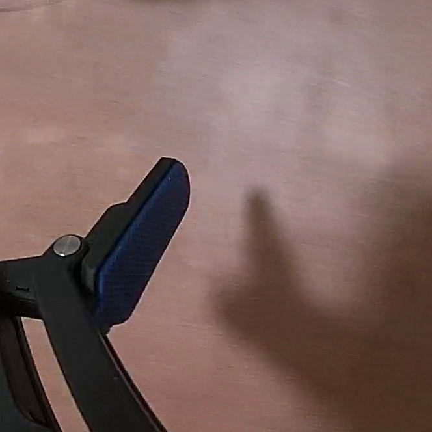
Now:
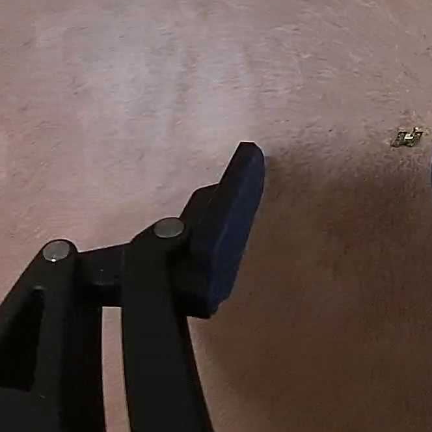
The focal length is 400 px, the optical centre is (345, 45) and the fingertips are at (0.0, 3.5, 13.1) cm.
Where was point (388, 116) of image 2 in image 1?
out of view
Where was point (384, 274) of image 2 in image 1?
out of view
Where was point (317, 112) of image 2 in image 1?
out of view
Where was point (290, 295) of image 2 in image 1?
[411, 291]
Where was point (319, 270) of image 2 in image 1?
out of view
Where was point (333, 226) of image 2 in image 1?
out of view
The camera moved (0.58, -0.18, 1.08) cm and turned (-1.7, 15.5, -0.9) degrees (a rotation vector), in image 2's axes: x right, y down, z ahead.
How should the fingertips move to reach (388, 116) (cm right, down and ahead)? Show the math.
Match in image 1: out of view, so can't triangulate
Depth ≈ 14.3 cm
Right of the camera = (x − centre x) × depth / focal length = (388 − 345) × 14.3 / 400 = 1.5 cm
Down from the camera = (y − centre y) × depth / focal length = (116 − 45) × 14.3 / 400 = 2.5 cm
Offset = (right, down, depth) − fingertips = (1.5, 2.5, 14.3) − (0.0, 3.5, 13.1) = (1.5, -1.0, 1.2) cm
Between the fingers? maybe
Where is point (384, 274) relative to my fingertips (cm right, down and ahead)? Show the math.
Match in image 1: out of view, so can't triangulate
Depth ≈ 12.5 cm
Right of the camera ≈ 1.4 cm
Down from the camera ≈ 8.1 cm
Offset = (right, down, depth) − fingertips = (1.4, 8.1, 12.5) − (0.0, 3.5, 13.1) = (1.4, 4.6, -0.6) cm
Between the fingers? no
